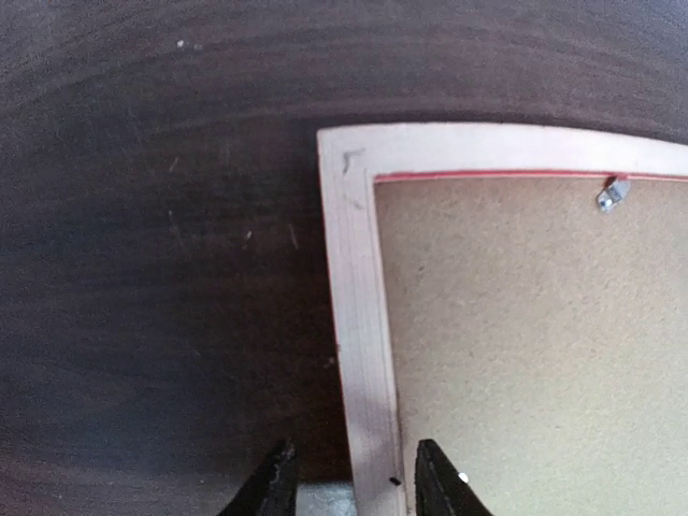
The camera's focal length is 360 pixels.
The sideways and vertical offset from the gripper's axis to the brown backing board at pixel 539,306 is 6 cm to the right and 3 cm up.
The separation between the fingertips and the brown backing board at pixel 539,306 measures 8 cm.
